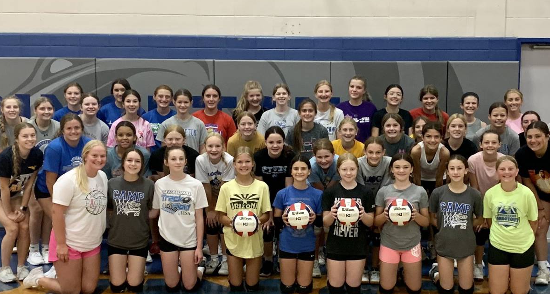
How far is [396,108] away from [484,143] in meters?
1.22

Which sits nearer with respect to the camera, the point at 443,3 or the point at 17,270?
the point at 17,270

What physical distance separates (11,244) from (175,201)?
1.71m

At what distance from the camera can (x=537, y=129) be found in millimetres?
4882

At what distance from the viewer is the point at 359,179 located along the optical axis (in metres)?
5.14

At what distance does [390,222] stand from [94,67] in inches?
171

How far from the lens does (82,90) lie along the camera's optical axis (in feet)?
22.3

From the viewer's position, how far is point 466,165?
484cm

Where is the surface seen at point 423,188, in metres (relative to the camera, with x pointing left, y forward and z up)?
(-1.35, 4.91, -0.38)

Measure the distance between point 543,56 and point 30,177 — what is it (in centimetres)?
630

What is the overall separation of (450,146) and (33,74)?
517 cm

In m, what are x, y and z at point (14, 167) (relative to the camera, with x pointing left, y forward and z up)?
(2.41, 5.13, -0.19)

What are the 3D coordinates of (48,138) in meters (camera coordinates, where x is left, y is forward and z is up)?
(2.41, 5.90, 0.09)

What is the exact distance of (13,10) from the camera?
7323 millimetres

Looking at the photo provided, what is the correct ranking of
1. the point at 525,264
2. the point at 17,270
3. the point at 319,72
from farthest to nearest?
the point at 319,72 → the point at 17,270 → the point at 525,264

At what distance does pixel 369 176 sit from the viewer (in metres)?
5.17

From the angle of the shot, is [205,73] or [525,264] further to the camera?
[205,73]

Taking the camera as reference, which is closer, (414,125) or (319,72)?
(414,125)

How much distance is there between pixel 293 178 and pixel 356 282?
1.11m

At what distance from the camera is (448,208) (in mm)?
4770

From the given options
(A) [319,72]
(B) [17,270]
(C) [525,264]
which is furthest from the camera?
(A) [319,72]

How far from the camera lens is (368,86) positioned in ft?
22.8

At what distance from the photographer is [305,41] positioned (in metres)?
7.19
